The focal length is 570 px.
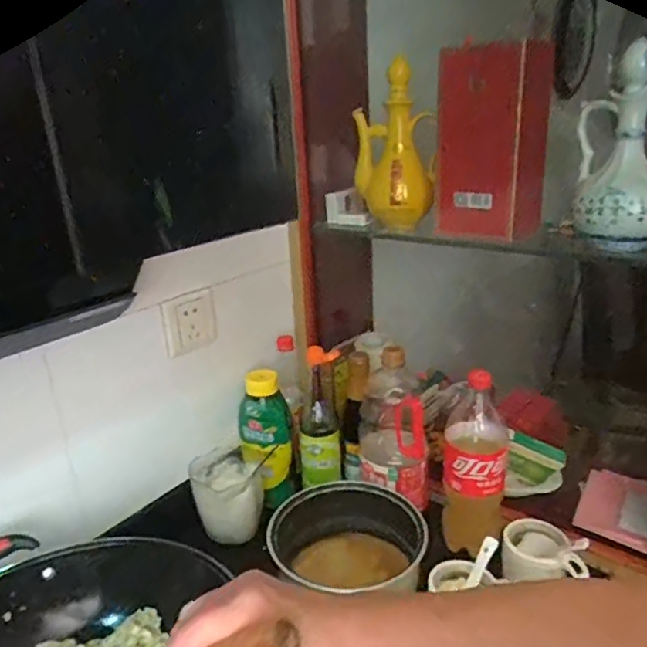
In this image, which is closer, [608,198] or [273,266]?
[608,198]

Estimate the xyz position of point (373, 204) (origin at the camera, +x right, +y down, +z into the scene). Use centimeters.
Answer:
(8.2, -19.6, 93.6)

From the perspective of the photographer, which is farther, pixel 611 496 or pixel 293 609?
pixel 611 496

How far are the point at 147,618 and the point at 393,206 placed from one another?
0.653 metres

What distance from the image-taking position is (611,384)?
1168mm

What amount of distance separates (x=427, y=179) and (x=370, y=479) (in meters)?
0.478

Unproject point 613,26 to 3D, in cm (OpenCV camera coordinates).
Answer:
(30.5, -31.2, 59.6)

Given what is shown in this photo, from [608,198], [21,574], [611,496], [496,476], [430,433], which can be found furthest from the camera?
[430,433]

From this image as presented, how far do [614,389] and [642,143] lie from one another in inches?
25.69

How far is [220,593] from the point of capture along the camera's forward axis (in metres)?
0.349

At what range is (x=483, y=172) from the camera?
0.775 meters

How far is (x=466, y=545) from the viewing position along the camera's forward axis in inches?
34.61

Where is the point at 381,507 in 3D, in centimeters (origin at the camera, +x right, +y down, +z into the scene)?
(8.6, 27.5, 84.7)

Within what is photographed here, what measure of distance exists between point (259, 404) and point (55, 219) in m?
0.416

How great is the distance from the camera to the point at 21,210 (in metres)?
0.662

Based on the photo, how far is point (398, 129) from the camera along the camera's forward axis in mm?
872

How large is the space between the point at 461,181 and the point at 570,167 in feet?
0.489

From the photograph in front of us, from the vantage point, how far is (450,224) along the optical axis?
2.878ft

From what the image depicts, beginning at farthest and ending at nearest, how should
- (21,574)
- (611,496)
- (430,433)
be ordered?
(430,433) → (611,496) → (21,574)

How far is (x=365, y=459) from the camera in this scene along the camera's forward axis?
90.9 cm

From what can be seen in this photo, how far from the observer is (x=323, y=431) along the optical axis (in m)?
0.935

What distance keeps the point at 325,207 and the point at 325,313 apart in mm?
195

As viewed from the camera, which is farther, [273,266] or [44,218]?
[273,266]
